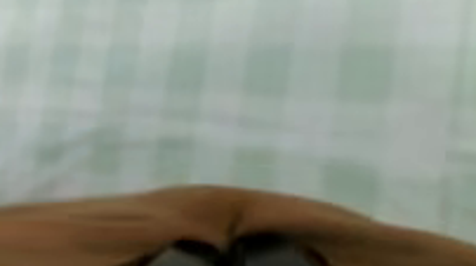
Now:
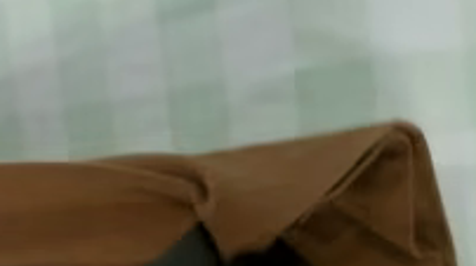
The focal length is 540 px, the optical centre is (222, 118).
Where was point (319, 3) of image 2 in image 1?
out of view
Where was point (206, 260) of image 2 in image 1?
on the gripper
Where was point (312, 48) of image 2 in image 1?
out of view
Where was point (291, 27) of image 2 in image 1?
out of view
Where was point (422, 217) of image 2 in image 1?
out of view
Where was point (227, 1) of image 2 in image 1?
out of view
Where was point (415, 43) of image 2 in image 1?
out of view
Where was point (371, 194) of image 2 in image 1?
out of view
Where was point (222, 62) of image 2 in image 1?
out of view
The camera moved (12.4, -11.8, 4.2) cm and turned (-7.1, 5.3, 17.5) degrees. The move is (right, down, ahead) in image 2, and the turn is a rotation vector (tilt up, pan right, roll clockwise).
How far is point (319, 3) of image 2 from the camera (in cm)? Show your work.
Match in image 1: out of view, so can't triangulate
Depth by eye ≈ 26.8 cm
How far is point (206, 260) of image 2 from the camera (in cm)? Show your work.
Match in image 1: it moves with the camera, so can't triangulate
Depth by eye ≈ 14.8 cm
